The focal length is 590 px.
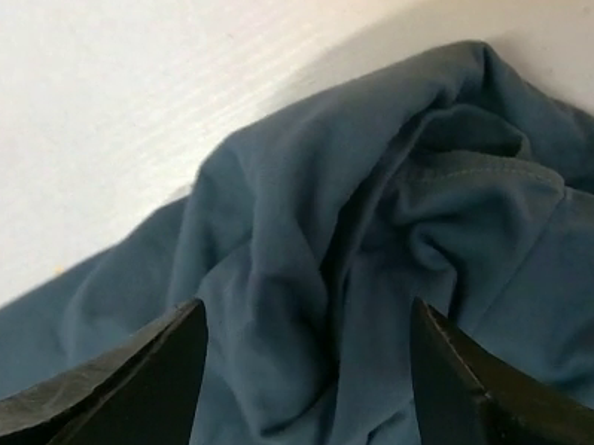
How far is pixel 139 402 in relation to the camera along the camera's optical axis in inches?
3.89

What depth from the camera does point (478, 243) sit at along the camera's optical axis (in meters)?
0.172

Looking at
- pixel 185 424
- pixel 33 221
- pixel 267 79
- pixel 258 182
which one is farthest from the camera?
pixel 33 221

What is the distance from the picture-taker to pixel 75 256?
0.294 m

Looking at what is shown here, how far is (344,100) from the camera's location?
16.5 centimetres

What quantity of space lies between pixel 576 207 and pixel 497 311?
3.8cm

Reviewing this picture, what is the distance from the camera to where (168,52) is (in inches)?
10.12

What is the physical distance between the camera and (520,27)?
20.6cm

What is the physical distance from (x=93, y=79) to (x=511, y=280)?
0.205 meters

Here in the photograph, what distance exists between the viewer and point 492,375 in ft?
0.307

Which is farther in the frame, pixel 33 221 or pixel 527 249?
pixel 33 221

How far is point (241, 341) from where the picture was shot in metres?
0.163

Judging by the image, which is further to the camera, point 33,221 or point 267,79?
point 33,221

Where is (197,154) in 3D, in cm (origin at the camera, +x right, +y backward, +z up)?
(-4.3, -26.0, 3.0)

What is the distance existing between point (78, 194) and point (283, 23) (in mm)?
130

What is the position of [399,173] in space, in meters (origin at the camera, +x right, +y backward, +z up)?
(0.032, -0.184, 0.015)

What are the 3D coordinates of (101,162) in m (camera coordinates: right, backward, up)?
(-0.091, -0.279, 0.028)

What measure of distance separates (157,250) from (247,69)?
0.277 feet

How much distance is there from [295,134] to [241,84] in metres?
0.096

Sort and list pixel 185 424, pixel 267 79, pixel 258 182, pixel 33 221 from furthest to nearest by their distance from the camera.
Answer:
pixel 33 221 > pixel 267 79 > pixel 258 182 > pixel 185 424

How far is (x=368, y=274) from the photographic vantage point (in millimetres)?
177

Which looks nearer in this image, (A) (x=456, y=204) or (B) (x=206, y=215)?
(A) (x=456, y=204)

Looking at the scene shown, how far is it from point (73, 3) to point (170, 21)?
50 mm
